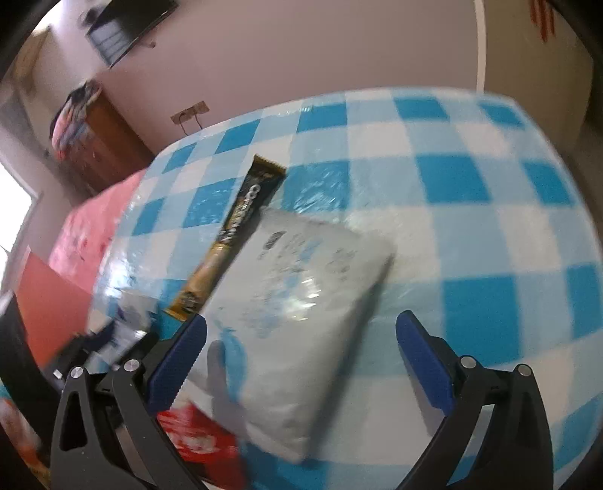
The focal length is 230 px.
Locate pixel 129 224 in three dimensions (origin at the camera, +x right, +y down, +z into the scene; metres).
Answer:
(-0.254, -0.037, 0.269)

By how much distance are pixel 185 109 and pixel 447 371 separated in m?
1.78

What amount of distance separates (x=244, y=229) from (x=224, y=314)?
7.1 cm

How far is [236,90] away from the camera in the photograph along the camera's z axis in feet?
3.66

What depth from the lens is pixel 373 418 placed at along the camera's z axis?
9.9 cm

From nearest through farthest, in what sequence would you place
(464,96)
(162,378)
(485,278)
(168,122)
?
1. (162,378)
2. (485,278)
3. (464,96)
4. (168,122)

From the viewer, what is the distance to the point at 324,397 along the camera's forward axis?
10.1 cm

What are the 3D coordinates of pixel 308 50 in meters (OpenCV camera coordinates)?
(0.025, -1.005, 0.850)

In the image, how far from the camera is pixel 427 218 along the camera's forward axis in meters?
0.14

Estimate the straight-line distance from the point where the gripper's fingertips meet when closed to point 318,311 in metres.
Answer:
0.02

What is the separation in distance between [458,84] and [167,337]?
1.49 m

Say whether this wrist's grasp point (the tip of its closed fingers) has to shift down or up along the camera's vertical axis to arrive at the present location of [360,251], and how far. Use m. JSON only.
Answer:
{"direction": "up", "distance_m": 0.035}

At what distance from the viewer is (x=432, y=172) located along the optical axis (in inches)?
6.25

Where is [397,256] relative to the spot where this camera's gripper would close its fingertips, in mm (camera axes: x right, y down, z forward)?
(59, -32, 10)

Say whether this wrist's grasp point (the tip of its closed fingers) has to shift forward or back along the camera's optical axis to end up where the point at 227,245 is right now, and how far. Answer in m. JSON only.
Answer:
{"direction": "forward", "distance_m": 0.036}

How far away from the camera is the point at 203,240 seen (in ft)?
0.65

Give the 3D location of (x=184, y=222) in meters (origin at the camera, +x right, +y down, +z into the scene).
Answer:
(-0.125, -0.028, 0.220)

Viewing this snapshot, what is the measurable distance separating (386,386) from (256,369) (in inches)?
2.80

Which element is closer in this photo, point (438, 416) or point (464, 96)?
point (438, 416)

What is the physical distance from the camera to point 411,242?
14.0cm

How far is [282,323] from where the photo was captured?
116 millimetres

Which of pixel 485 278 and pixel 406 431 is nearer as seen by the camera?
pixel 406 431

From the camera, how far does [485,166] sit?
145mm

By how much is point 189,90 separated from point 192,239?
1491mm

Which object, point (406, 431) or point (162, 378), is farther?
point (406, 431)

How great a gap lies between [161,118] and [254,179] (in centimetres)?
177.3

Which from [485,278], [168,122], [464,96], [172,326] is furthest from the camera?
[168,122]
